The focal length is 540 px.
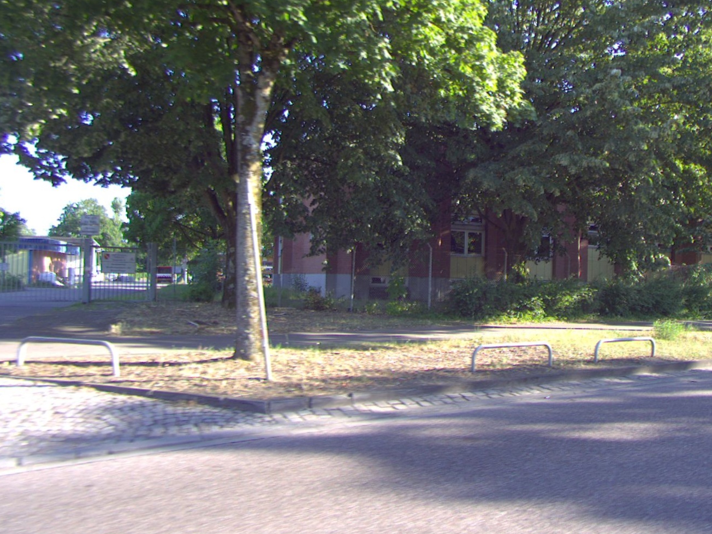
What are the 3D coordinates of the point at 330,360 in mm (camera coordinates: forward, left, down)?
(7875, 360, 1313)

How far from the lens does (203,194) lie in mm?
19592

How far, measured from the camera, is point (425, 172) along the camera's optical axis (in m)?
20.1

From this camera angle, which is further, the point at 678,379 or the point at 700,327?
the point at 700,327

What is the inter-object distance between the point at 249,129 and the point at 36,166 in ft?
42.8

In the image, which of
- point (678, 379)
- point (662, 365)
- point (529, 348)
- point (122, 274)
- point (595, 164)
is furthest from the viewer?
point (122, 274)

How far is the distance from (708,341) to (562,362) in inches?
191

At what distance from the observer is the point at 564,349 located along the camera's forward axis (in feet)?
31.8

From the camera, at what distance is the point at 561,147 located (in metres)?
13.6

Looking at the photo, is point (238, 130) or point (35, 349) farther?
point (35, 349)

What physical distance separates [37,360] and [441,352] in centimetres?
601

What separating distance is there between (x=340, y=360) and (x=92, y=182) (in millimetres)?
14477

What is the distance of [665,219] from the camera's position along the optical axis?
17118 millimetres

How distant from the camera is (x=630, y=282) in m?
18.8

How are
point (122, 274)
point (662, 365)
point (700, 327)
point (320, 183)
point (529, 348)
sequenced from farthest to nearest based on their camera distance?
point (122, 274) → point (320, 183) → point (700, 327) → point (529, 348) → point (662, 365)

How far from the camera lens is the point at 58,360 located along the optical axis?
7.93 meters

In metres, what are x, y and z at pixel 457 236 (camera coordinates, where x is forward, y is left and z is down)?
(35.18, -6.78, -1.95)

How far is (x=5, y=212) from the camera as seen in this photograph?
36.7 metres

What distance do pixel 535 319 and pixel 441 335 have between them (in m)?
5.18

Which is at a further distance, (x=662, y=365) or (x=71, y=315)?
(x=71, y=315)

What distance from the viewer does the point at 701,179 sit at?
1757cm

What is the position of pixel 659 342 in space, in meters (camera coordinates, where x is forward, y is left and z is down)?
(10.39, -6.10, 1.47)

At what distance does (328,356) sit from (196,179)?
752 cm
